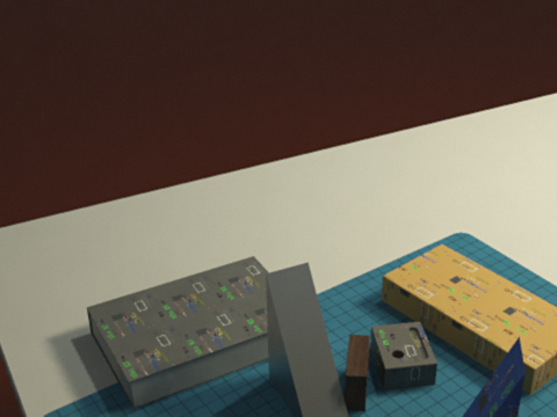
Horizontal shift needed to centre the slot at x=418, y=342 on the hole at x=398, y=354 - 3 centimeters
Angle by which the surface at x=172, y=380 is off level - 90 degrees
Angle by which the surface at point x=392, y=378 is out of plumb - 0 degrees
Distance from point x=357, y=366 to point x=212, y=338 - 16 centimeters
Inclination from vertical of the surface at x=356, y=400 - 0 degrees
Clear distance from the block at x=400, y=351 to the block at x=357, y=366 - 1 centimeter
